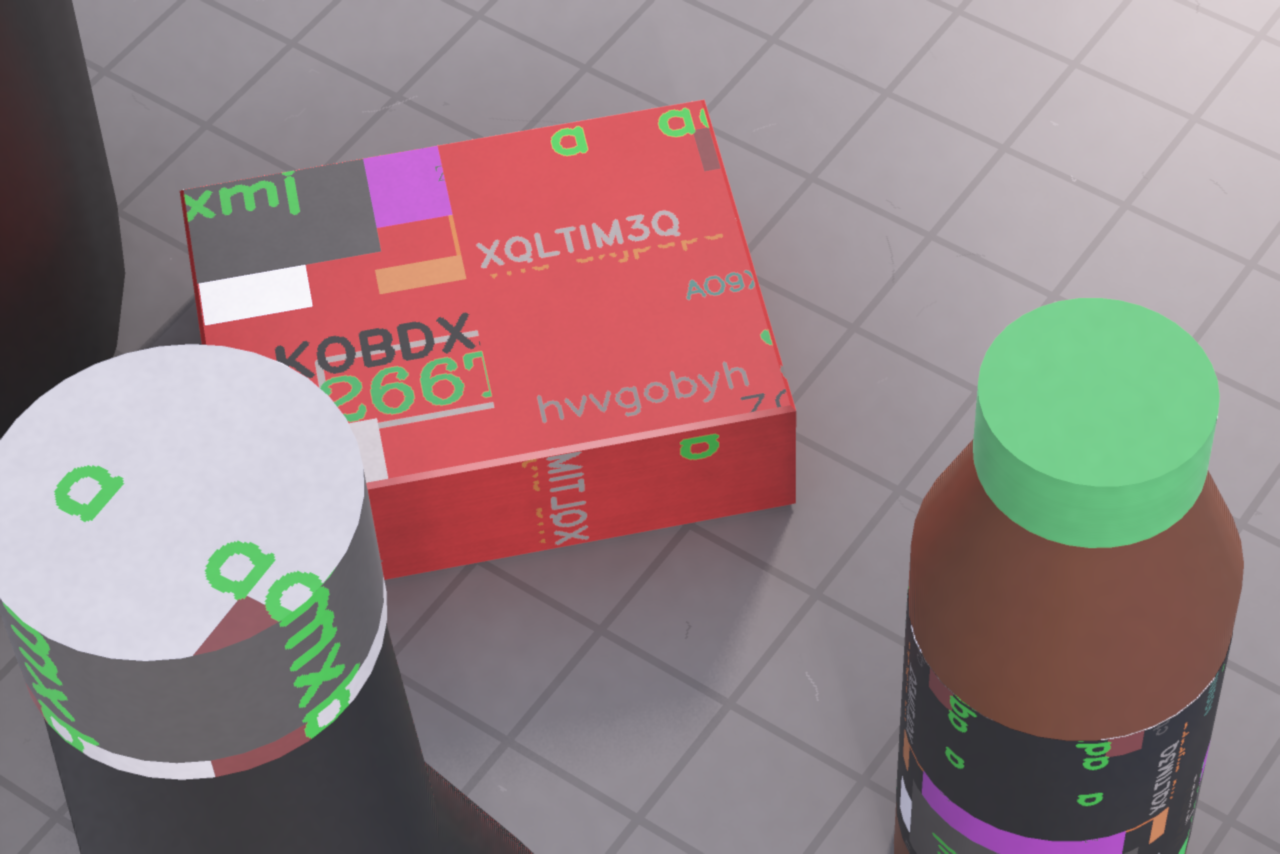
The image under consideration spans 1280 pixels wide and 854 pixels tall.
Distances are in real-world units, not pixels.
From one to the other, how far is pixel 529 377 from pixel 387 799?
0.246m

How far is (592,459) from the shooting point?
494mm

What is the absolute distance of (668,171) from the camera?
52.6 centimetres

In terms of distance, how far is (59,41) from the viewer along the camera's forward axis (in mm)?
494

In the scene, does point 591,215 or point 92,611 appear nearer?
point 92,611

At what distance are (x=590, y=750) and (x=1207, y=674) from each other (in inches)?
4.66

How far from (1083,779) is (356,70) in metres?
0.234

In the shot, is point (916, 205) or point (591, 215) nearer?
point (591, 215)

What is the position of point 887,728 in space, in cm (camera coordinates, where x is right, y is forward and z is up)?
(4.0, 48.8, -4.8)

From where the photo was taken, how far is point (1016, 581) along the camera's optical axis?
15.38 inches

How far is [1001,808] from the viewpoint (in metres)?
0.423

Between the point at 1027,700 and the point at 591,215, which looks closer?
the point at 1027,700

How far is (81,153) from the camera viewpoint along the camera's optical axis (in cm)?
51.1

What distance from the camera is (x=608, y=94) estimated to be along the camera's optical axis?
575 mm

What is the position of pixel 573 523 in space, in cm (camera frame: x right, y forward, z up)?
(-1.1, 50.7, -1.6)

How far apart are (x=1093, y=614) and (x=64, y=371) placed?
0.665 feet

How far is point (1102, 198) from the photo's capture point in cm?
55.5

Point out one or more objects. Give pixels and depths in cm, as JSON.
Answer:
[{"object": "box", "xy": [516, 331], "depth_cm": 50.6}]
